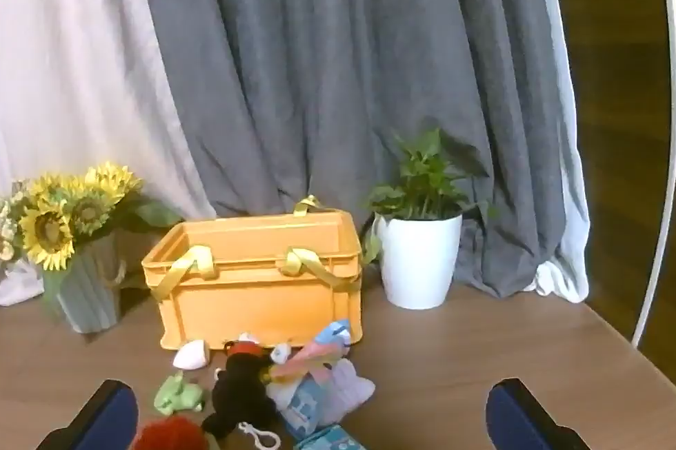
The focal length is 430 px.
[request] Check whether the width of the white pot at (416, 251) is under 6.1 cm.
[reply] no
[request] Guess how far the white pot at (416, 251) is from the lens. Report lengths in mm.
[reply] 610
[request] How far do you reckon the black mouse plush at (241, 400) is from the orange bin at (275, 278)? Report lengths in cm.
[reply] 16.2
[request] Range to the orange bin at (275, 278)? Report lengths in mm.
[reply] 531
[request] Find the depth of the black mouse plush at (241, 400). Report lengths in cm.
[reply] 43.6
